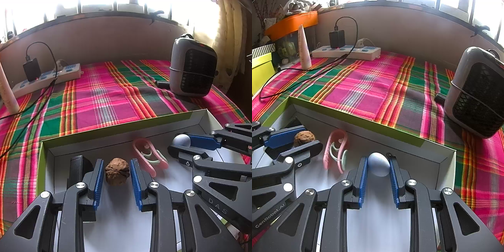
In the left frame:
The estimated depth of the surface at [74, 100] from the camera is 0.22m.
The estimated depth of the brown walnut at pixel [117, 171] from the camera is 0.10m.
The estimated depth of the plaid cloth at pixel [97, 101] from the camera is 0.22m.
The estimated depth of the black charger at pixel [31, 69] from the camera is 0.24m.
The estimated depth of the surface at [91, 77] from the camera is 0.30m.
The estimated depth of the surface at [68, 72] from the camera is 0.28m.
